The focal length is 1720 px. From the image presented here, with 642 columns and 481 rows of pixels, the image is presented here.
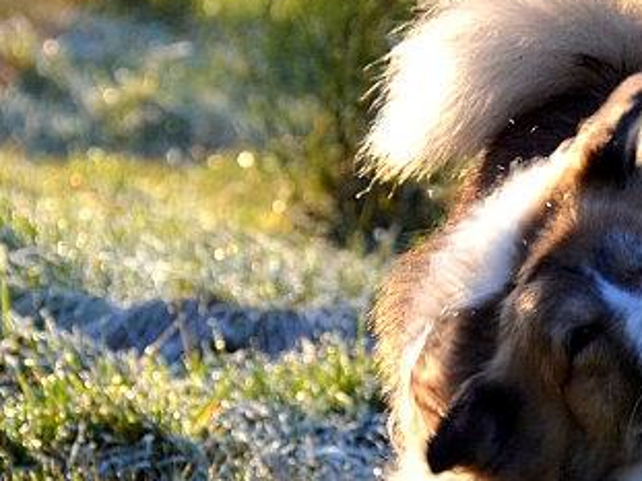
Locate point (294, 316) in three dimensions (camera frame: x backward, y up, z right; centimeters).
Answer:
(-544, -24, -8)

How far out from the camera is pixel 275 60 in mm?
8121

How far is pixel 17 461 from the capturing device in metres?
4.52

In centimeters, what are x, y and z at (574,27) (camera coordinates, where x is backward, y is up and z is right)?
(-404, 50, 59)

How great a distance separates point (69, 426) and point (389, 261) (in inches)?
74.3

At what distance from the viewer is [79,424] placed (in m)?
4.57

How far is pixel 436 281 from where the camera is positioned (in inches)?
131

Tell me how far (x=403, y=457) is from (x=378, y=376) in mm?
1174

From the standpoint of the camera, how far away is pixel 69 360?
4.87 meters

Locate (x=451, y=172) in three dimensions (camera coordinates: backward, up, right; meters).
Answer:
(-5.14, 0.20, 0.39)

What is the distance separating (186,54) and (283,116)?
3.33 metres

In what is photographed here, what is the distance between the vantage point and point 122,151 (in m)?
8.99

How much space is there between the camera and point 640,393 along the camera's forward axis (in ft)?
9.69

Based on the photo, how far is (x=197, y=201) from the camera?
7416 millimetres

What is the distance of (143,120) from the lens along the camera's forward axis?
9370mm

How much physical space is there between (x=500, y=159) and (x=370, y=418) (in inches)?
40.5
